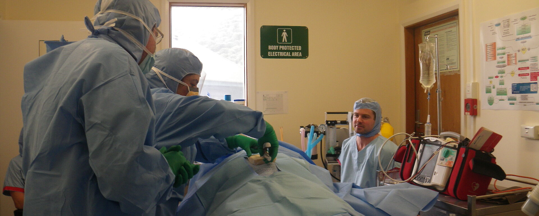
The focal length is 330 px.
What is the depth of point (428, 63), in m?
2.48
